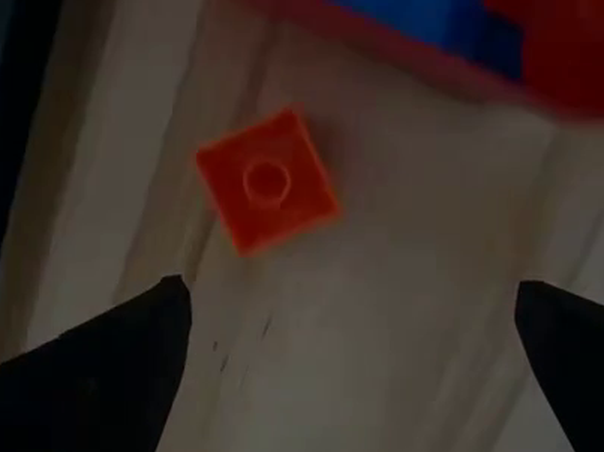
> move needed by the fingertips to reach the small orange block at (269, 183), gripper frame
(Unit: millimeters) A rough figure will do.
Left: 24 mm, up: 19 mm, forward: 32 mm
